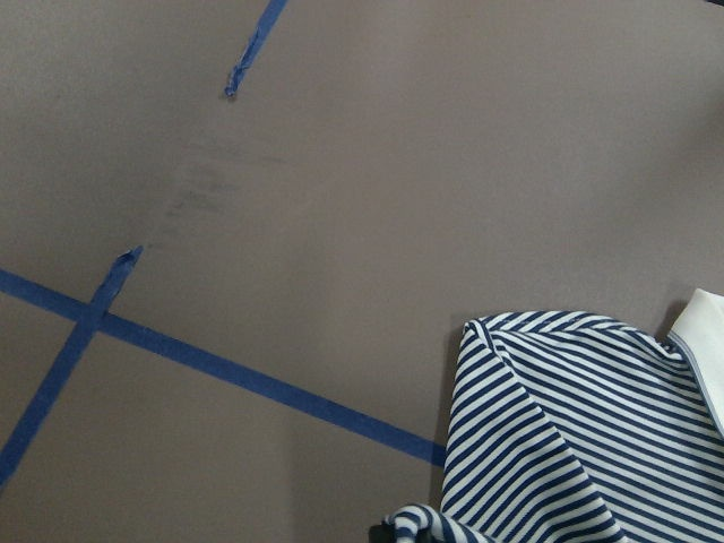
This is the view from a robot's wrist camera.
Question: From the camera, how far is the surface at [441, 367]? Reply in plain English.
Answer: It's about 0.279 m away.

Question: The surface at [33, 253] is how far from the camera? Reply in plain English.
Answer: Approximately 0.266 m.

Question: which one is more distant the surface at [628, 195] or the surface at [428, 424]
Reply in plain English.
Answer: The surface at [628, 195] is the farther one.

Question: For this image, determine the depth of the surface at [394, 377]. Reply in plain English.
Answer: Roughly 0.273 m.

Question: Camera distance of the surface at [493, 407]? Reply in plain English.
Answer: The camera is 0.269 m from the surface at [493, 407].

Question: What depth would a depth sensor at the camera report for the surface at [286, 404]? Reply in plain English.
Answer: It's roughly 0.260 m from the lens.

Question: What's the as-the-crow-flies distance from the surface at [394, 377] to the surface at [441, 367]? Reply in plain English.
Answer: That's roughly 0.027 m.

